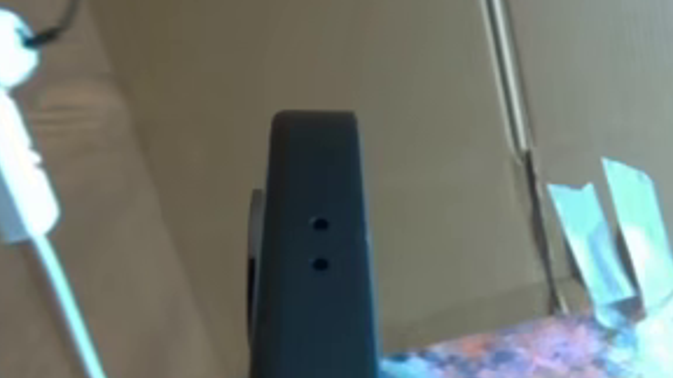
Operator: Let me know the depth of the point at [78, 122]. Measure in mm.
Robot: 727mm or so.
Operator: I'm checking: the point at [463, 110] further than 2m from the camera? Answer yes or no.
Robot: no
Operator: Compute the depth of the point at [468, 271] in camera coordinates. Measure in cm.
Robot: 96.7cm or so.
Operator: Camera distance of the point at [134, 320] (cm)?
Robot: Close to 72.0cm.
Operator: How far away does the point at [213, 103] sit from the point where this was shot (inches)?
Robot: Close to 35.5in.
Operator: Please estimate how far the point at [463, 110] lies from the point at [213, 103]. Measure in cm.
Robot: I'd say 29.4cm.
